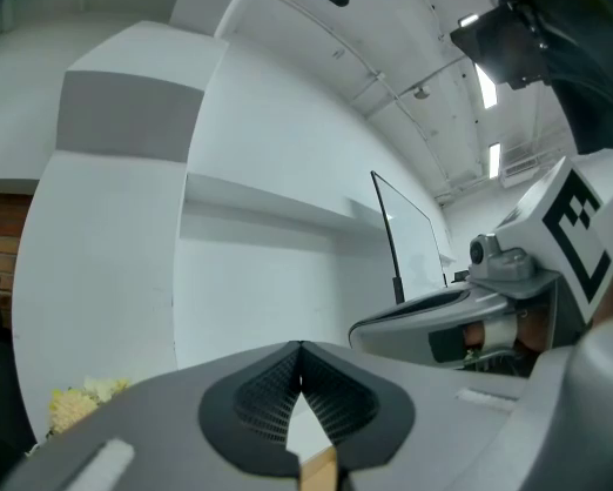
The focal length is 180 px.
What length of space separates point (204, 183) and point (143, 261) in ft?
0.993

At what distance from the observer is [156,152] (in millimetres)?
341

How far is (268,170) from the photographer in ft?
2.019

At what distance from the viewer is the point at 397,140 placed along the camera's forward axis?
2.099 metres

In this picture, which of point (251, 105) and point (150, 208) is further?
point (251, 105)

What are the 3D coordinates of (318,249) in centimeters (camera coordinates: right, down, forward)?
(6.2, 2.1, 88.8)

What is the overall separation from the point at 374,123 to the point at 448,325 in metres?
2.456

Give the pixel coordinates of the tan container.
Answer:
[320, 486]

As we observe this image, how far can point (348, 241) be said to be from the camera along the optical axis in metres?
1.069

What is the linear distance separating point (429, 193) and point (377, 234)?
2881mm

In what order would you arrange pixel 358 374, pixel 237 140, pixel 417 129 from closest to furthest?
pixel 358 374, pixel 237 140, pixel 417 129

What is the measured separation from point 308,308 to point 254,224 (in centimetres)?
42.7

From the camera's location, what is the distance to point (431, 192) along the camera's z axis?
3285mm

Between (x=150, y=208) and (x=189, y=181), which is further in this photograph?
(x=189, y=181)

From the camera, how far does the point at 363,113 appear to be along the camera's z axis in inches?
68.82

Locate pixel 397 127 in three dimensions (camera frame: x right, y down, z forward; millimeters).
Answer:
(1154, -1495, 1880)

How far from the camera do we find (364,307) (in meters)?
1.003

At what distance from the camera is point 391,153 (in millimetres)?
1984
